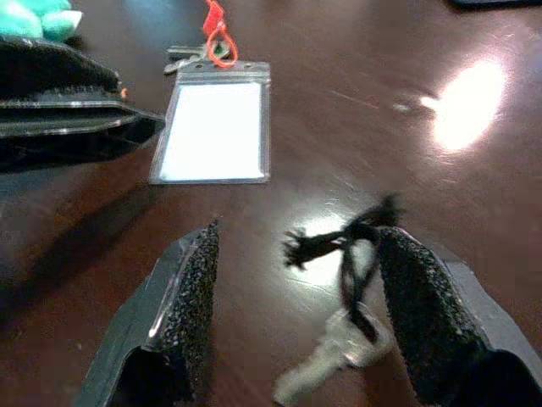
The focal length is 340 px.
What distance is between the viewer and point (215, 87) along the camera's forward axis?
206 mm

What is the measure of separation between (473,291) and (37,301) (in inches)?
5.77

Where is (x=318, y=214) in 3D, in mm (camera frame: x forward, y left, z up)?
(152, -19, -6)

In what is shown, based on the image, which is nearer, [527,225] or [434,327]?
[434,327]

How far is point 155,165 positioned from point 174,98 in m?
0.05

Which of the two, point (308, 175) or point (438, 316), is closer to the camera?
point (438, 316)

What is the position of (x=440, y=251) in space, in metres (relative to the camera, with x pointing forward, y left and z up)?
(0.085, -0.041, -0.012)

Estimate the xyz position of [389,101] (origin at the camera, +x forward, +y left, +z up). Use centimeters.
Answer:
(20.1, -6.8, 5.8)

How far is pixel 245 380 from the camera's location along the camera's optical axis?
0.11 metres

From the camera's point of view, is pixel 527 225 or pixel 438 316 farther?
pixel 527 225

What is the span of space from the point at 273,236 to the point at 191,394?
3.09 inches

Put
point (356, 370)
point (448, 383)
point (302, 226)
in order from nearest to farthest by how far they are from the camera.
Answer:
point (448, 383) → point (356, 370) → point (302, 226)

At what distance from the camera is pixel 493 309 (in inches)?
2.84

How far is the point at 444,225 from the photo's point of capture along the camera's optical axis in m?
0.15

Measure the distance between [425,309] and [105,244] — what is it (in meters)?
0.12

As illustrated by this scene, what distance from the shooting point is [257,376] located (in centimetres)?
11.2

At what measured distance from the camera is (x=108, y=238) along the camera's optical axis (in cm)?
14.6

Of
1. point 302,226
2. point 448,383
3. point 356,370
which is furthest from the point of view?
point 302,226

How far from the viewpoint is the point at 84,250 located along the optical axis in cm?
14.3

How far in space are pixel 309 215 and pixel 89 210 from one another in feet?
0.33

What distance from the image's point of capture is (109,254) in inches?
5.59

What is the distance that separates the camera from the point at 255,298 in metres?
0.13

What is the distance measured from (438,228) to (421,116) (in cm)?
7.7
